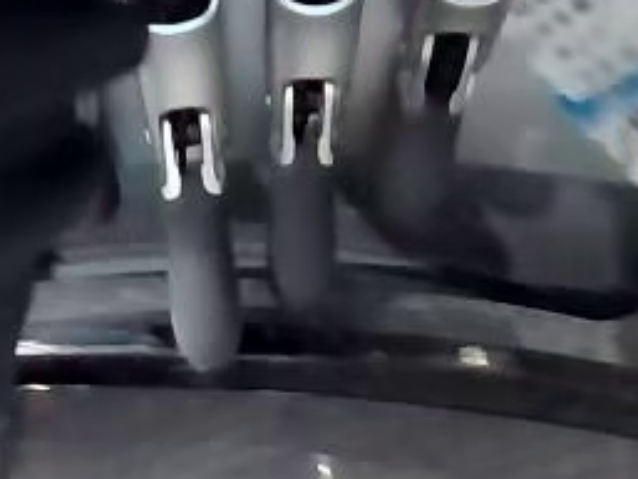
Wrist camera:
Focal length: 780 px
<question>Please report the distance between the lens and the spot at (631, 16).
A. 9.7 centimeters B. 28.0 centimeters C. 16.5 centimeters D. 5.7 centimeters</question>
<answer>C. 16.5 centimeters</answer>
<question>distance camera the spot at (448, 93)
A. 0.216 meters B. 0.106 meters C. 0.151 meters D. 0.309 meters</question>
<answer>C. 0.151 meters</answer>
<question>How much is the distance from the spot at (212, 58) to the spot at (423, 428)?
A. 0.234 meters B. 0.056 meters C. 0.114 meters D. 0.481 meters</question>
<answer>C. 0.114 meters</answer>
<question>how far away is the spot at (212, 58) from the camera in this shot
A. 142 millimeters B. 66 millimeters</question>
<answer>A. 142 millimeters</answer>
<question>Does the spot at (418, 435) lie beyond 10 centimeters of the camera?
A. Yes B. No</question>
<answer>A. Yes</answer>
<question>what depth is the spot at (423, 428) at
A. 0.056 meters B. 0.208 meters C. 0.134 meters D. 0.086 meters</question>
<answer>B. 0.208 meters</answer>
